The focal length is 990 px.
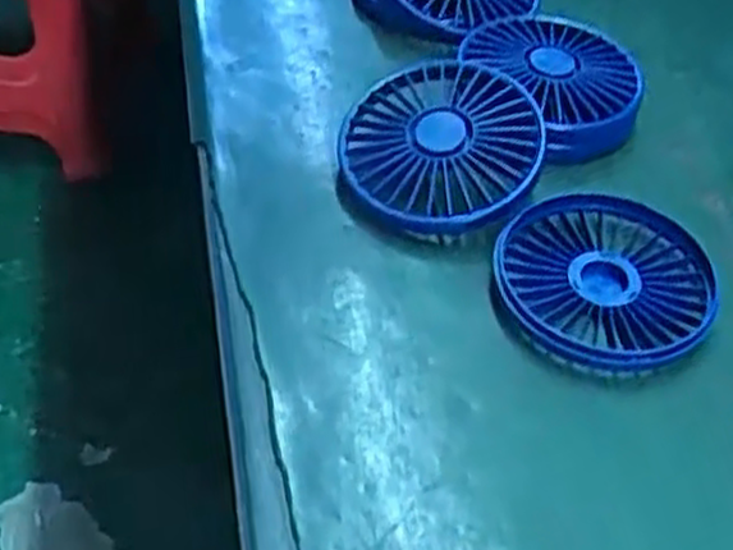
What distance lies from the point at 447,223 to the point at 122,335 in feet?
2.942

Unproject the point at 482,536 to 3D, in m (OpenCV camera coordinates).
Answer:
(0.038, 0.086, 0.324)

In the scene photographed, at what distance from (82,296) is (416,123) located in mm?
932

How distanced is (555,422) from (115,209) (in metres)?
1.086

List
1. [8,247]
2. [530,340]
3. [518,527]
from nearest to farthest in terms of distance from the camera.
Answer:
[518,527] → [530,340] → [8,247]

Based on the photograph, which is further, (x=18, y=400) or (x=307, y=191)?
(x=18, y=400)

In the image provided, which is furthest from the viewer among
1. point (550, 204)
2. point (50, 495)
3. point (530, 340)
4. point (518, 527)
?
point (50, 495)

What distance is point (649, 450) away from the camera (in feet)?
1.158

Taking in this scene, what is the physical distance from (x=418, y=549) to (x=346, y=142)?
19.7cm

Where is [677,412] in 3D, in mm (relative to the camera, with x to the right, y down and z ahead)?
(115, 51, 363)

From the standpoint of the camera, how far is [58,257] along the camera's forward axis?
1305mm

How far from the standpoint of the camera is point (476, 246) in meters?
0.416

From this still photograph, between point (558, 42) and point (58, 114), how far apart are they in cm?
101.8

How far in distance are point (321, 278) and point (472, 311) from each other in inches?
2.44

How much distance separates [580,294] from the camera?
1.288 ft

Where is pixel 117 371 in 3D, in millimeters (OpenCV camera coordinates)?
(-298, 116, 1199)

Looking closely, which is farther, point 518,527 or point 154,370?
point 154,370

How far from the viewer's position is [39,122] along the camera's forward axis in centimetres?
133.6

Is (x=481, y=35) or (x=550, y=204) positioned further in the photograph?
(x=481, y=35)

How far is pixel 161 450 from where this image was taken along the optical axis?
44.50 inches

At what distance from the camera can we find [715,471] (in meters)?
0.346

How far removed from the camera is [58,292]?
1275 mm

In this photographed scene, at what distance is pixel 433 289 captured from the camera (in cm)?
40.2
